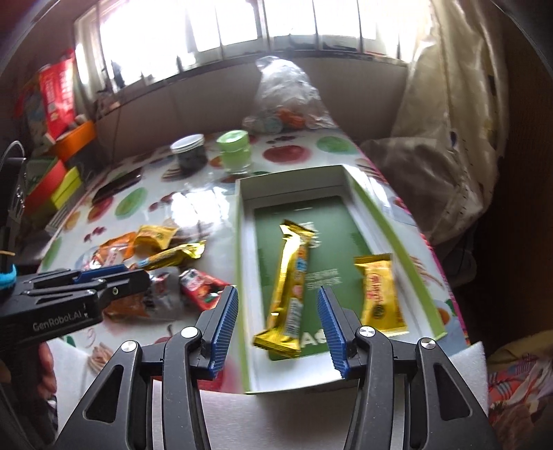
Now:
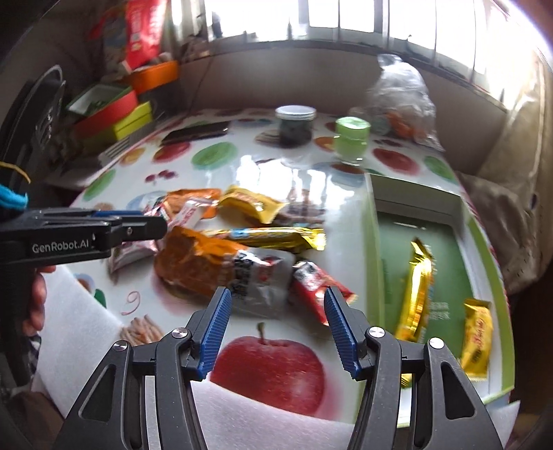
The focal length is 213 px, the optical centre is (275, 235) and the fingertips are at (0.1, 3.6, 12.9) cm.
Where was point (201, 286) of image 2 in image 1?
[128, 309]
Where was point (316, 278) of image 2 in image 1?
[197, 280]
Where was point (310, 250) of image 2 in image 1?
[193, 259]
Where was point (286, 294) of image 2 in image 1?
[179, 298]
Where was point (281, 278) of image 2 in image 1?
[173, 287]
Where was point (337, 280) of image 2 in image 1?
[217, 277]
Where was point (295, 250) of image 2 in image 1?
[182, 263]
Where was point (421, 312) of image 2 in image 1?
[289, 285]
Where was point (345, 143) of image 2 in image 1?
[229, 157]
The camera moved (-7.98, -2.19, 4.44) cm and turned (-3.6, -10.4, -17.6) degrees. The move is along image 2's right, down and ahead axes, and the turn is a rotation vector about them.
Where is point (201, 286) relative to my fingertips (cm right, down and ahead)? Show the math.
Same point in image 1: (128, 309)
Lens distortion: too large to triangulate
Estimated depth ≈ 17.0 cm
Right of the camera ≈ -6.3 cm
Down from the camera ≈ 4.4 cm
Offset = (right, down, depth) - fingertips = (-6.3, 4.4, 17.0) - (0.1, 3.6, 12.9) = (-6.4, 0.8, 4.1) cm
Between the fingers? no
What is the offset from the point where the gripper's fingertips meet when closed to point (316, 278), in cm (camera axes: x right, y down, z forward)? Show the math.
Same point in image 1: (197, 280)
Lens distortion: too large to triangulate
Estimated depth ≈ 16.3 cm
Right of the camera = (x - centre x) · depth / focal length = (316 - 275) · 16.3 / 213 = 3.1 cm
Down from the camera = (y - centre y) · depth / focal length = (278 - 235) · 16.3 / 213 = 3.3 cm
Offset = (right, down, depth) - fingertips = (3.1, 3.3, 16.3) - (0.1, 3.6, 12.9) = (3.0, -0.3, 3.4) cm
Between the fingers? no
